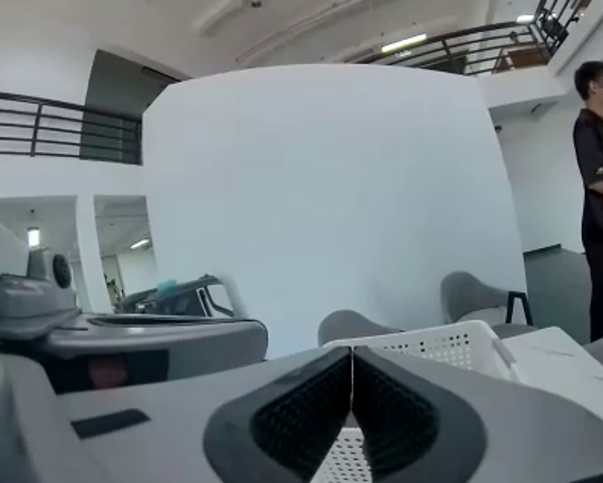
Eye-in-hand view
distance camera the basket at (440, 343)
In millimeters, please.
About 405 millimeters.

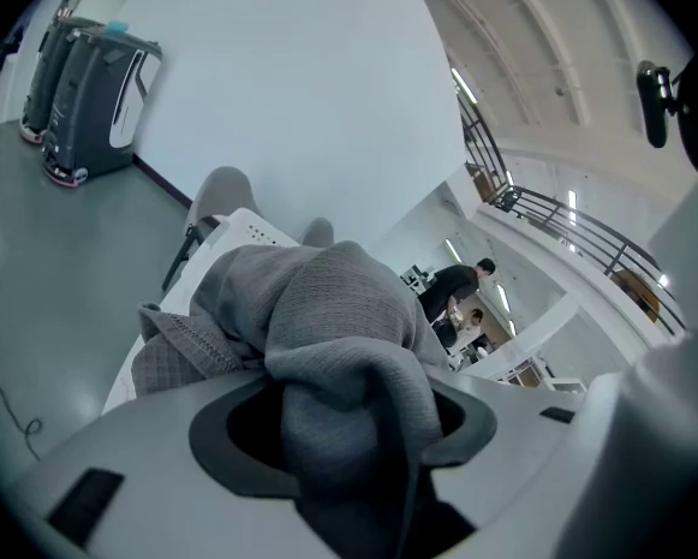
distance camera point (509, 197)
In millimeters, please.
About 2735 millimeters.

